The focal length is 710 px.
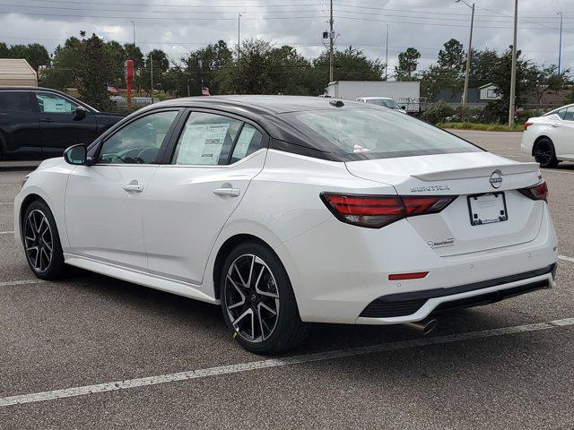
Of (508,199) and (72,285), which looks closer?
(508,199)

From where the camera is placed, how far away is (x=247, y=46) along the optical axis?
6241cm

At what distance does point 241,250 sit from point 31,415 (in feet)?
4.72

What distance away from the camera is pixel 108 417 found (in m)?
3.41

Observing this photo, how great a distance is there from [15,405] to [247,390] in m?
1.15

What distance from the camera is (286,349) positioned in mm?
4113

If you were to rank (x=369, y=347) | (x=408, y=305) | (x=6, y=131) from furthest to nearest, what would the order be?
(x=6, y=131)
(x=369, y=347)
(x=408, y=305)

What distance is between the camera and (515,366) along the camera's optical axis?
3998mm

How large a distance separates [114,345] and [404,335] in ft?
6.02

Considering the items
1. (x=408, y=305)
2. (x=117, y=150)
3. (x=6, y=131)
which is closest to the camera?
(x=408, y=305)

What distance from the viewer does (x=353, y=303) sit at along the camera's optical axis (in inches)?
146

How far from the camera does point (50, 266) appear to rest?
5945 millimetres

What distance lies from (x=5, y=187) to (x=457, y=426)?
11283 mm

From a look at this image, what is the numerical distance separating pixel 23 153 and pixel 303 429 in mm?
13416

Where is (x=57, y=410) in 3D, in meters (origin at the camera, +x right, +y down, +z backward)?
(-1.12, 0.96, -3.49)

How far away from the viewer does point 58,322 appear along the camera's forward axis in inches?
193

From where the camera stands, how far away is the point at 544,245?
419 cm

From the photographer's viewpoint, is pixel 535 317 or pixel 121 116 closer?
pixel 535 317

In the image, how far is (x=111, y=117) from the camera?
1582 centimetres

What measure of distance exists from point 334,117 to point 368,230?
4.03 feet

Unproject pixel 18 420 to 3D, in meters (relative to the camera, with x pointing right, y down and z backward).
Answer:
(-1.27, 0.98, -3.38)

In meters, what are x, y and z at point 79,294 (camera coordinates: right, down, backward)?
(-1.65, 0.63, -5.67)
